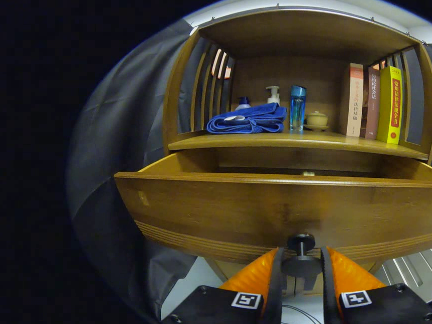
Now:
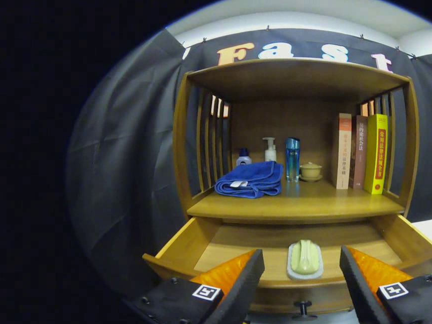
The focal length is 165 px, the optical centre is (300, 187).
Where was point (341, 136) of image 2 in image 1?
[353, 82]
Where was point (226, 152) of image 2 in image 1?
[225, 103]
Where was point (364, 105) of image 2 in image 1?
[375, 65]
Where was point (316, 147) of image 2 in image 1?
[324, 100]
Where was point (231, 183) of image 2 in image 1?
[226, 118]
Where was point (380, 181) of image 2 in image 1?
[396, 130]
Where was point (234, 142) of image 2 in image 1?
[235, 94]
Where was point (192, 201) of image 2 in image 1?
[178, 136]
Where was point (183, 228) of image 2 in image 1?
[162, 159]
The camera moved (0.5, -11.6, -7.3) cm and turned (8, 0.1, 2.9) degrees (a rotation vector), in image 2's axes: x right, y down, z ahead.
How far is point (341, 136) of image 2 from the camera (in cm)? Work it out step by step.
Same point in image 1: (353, 82)
Lens distortion: too large to triangulate
Estimated depth ≈ 48.3 cm
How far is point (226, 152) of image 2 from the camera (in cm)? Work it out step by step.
Same point in image 1: (225, 103)
Lens distortion: too large to triangulate
Estimated depth ≈ 60.3 cm
